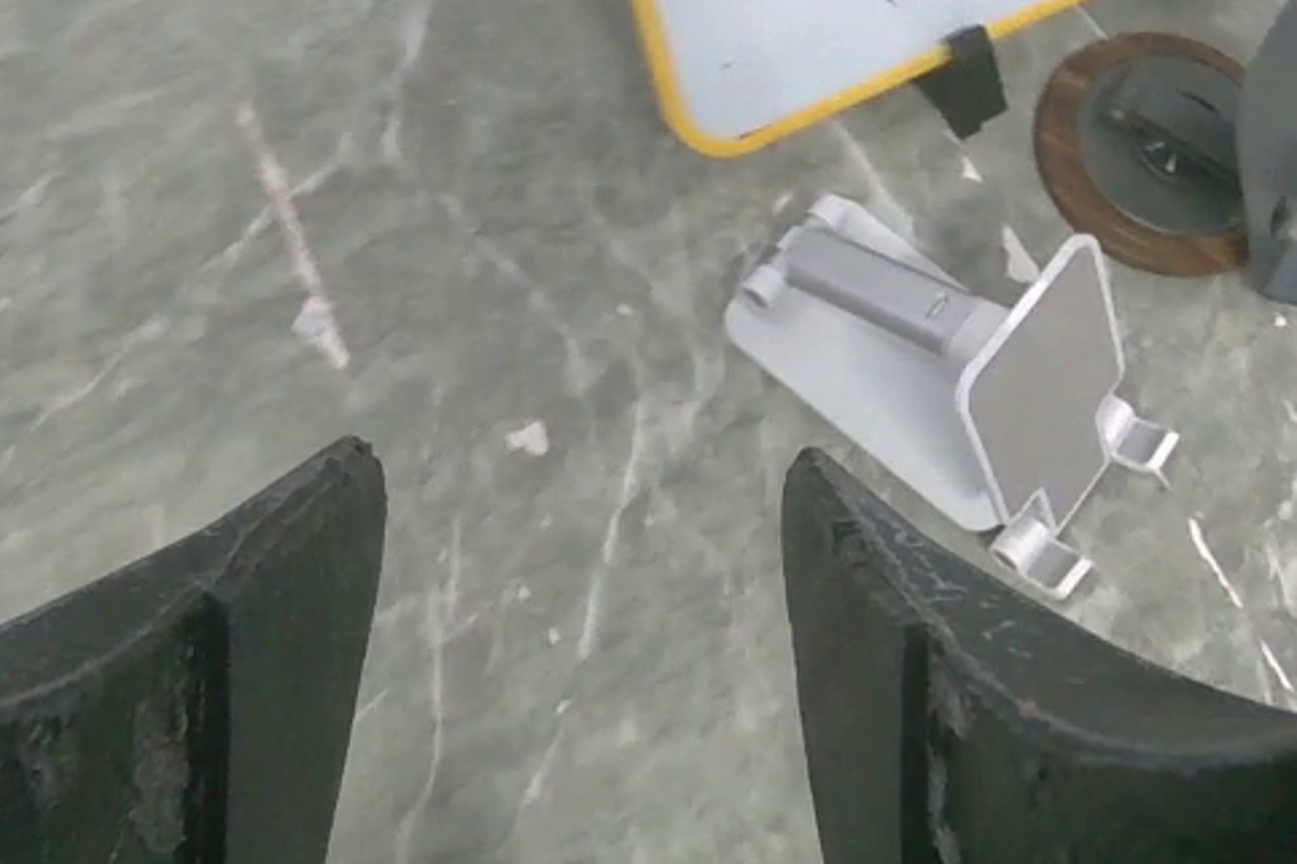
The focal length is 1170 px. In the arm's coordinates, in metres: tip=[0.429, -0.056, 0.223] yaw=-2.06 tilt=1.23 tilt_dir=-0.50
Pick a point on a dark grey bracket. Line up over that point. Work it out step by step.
Dark grey bracket: pixel (961, 84)
Going straight down, the gripper lands at: (583, 618)
Offset right in the picture ≈ 0.122 m
Offset up in the picture ≈ 0.173 m
Picture right, in the arm's axes = (cos(yaw), sin(yaw)) = (cos(-2.06), sin(-2.06)) = (-0.470, -0.883)
Picture up, in the arm's axes = (-sin(yaw), cos(yaw)) = (0.883, -0.470)
Move = offset right · picture right + offset up · picture up = 0.122 · (-0.470, -0.883) + 0.173 · (0.883, -0.470) = (0.095, -0.189) m
New position = tip + move = (0.429, -0.056) + (0.095, -0.189) = (0.524, -0.245) m
Distance to move = √(0.095² + (-0.189)²) = 0.212 m
Lined up before moving (within 0.02 m)? 0.212 ≥ 0.02, so no
